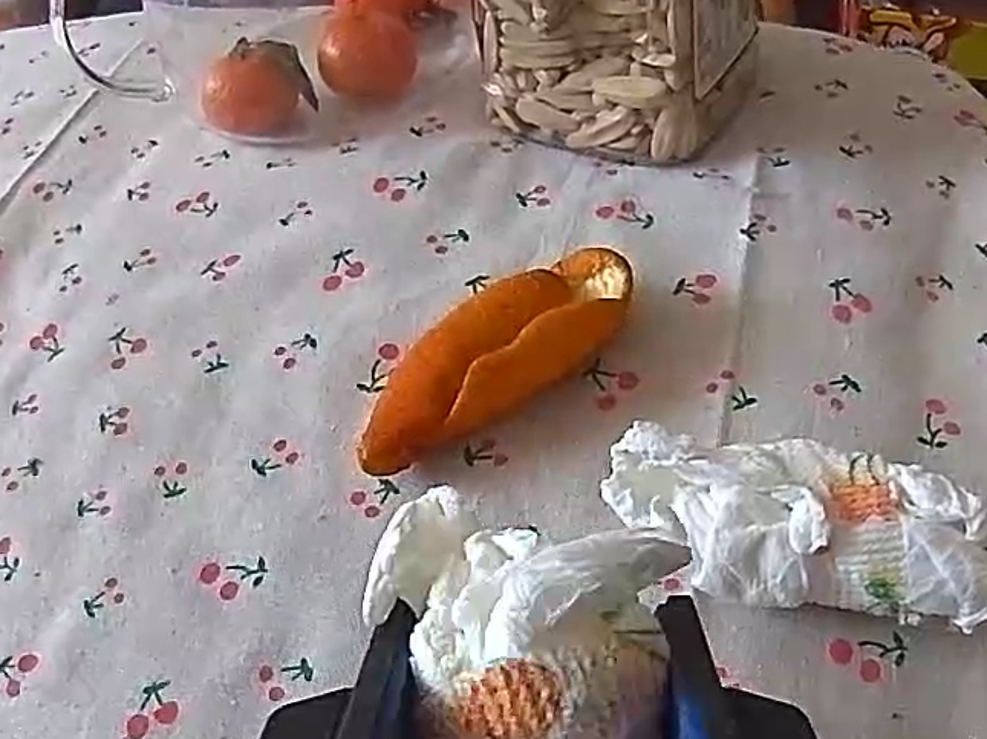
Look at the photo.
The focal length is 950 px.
[request] If this image were a map with north pointing up, which of the white tissue at (785, 519) or the orange peel at (539, 326) would lie further north?
[reply] the orange peel
[request] From the middle of the image, which direction, right or left, should a sideways sweep go so that it reaches the border having never met the white tissue at (785, 519)?
[reply] left
[request] If a scanner swept across the photo starting from its right edge, which would it reach first, the orange peel at (539, 326) or the white tissue at (785, 519)?
[reply] the white tissue
